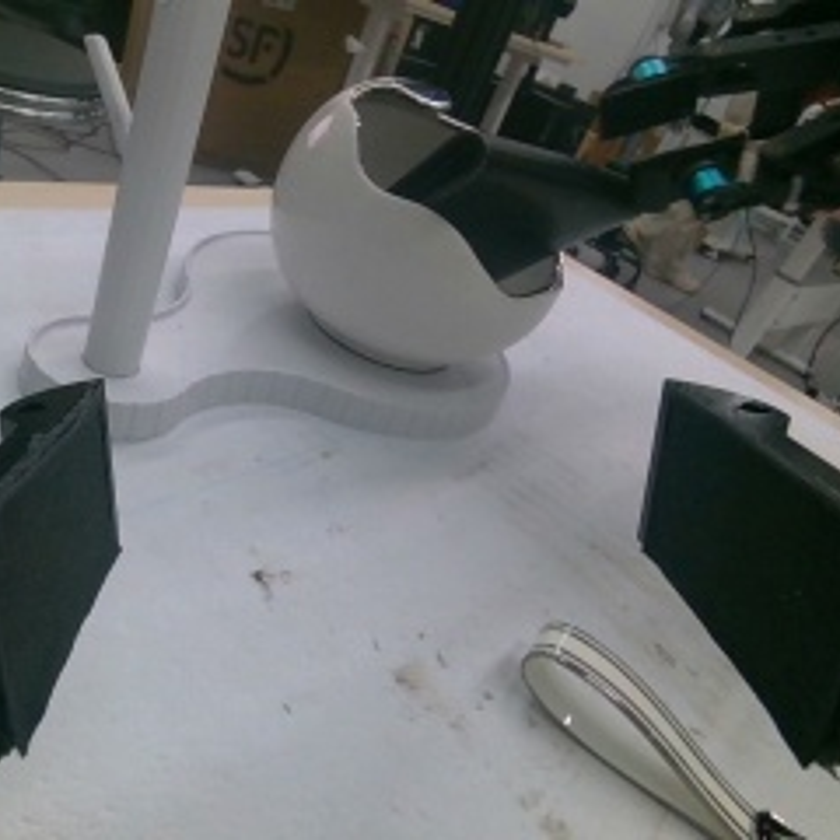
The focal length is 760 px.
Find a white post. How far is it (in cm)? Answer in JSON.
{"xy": [183, 36], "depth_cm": 20.8}
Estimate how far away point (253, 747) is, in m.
0.181
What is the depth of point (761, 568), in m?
0.083
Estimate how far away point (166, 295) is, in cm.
33.4
